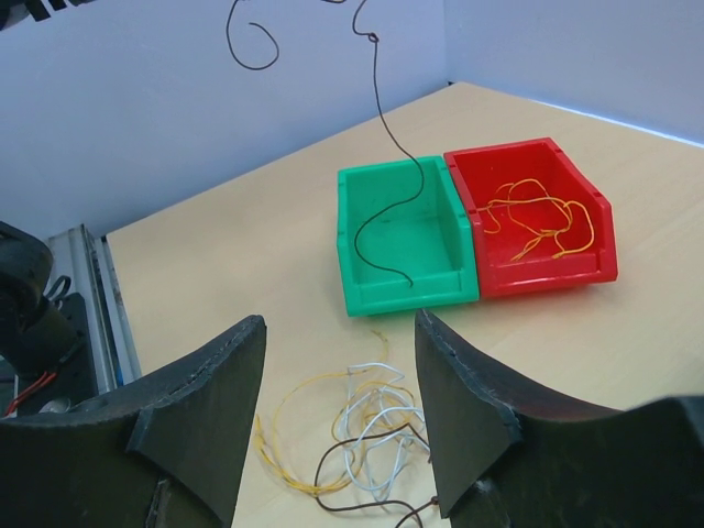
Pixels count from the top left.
- How wide does the hand have to open to take the green plastic bin at pixel (421,239)?
- Probably around 12 centimetres.
